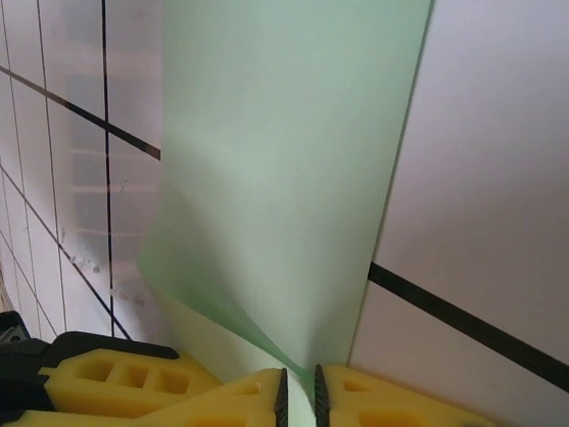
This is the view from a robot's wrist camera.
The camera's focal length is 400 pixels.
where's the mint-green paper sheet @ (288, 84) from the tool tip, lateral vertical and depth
3 mm to the left, 63 mm up, 30 mm forward.

